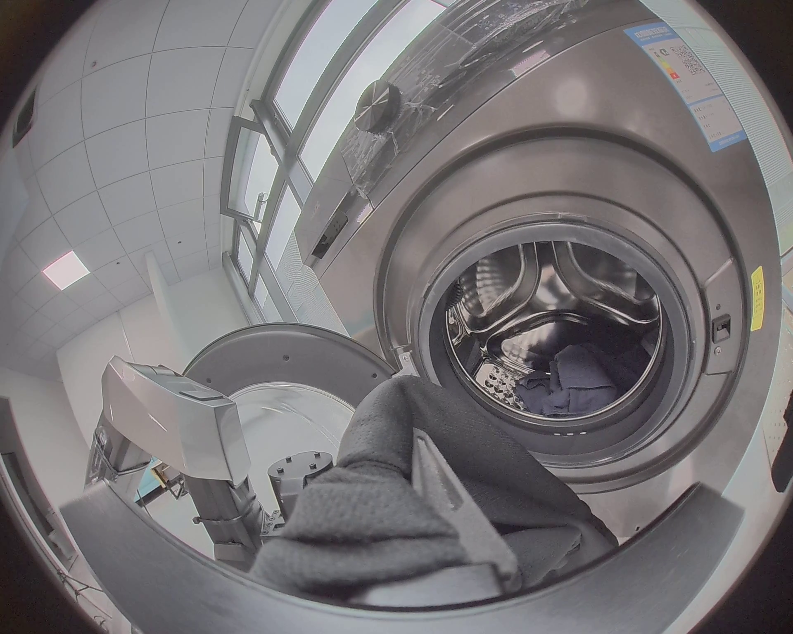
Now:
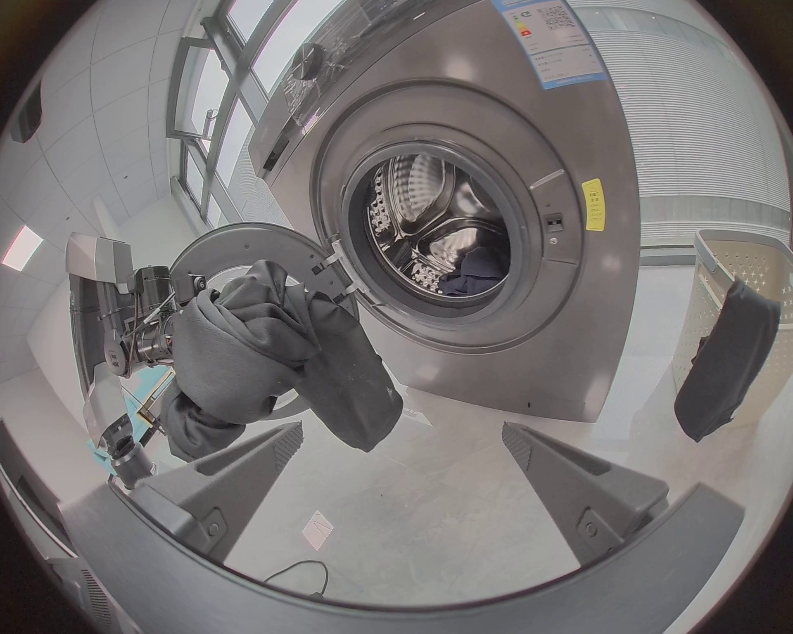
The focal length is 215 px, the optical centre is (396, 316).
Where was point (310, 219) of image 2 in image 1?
[372, 323]
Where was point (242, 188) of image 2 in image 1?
[288, 271]
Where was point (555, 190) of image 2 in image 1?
[725, 284]
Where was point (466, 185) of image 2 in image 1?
[549, 269]
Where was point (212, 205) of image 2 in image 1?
[260, 285]
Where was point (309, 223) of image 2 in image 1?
[369, 327]
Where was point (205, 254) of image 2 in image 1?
[230, 359]
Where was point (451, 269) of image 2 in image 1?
[527, 369]
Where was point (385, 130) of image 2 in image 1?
[501, 204]
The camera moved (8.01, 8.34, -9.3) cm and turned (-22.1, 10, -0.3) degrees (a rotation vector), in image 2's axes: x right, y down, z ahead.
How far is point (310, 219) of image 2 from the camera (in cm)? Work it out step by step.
In image 1: (372, 323)
Lens distortion: too large to triangulate
Depth by eye: about 40.3 cm
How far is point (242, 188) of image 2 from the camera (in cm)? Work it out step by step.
In image 1: (288, 271)
Lens distortion: too large to triangulate
Depth by eye: about 170.1 cm
